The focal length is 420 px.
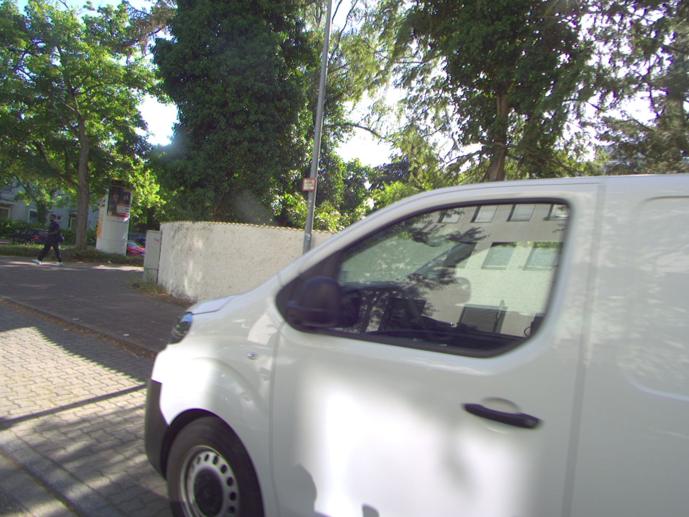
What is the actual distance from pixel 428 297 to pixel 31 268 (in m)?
15.3

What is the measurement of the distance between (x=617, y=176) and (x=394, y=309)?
3.64ft

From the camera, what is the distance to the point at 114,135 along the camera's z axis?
2161cm

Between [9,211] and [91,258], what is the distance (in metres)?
36.5

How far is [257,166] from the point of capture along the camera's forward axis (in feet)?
39.9

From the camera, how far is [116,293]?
9.59 metres

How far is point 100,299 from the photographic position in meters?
8.63

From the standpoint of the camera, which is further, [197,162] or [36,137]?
[36,137]

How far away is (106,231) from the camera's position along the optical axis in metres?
21.7

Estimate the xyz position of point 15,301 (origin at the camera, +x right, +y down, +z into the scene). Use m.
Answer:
(-5.87, 0.74, 7.70)

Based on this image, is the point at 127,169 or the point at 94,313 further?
the point at 127,169

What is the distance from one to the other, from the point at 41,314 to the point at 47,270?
23.8 ft

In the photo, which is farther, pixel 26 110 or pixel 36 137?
pixel 26 110

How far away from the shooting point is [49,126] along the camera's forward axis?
1640 cm

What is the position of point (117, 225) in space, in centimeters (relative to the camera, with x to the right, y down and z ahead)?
(-1150, -163, 2188)

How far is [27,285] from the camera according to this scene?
9565 millimetres

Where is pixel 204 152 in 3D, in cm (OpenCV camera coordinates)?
(-382, -278, 1178)

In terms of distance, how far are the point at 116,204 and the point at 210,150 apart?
13417mm

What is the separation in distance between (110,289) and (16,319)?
359 cm

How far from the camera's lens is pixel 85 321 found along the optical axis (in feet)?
22.0

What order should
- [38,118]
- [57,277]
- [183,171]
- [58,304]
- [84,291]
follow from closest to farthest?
[58,304], [84,291], [183,171], [57,277], [38,118]

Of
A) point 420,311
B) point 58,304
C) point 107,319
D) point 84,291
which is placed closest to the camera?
point 420,311

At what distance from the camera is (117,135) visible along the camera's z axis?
71.7 feet
